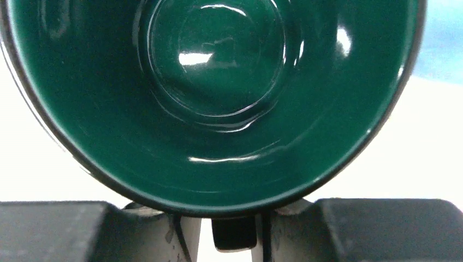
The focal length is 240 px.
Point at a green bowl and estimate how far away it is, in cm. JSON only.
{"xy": [214, 100], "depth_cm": 12.3}
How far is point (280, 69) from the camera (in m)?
0.122
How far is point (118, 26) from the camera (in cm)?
10.4
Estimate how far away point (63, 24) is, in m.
0.079
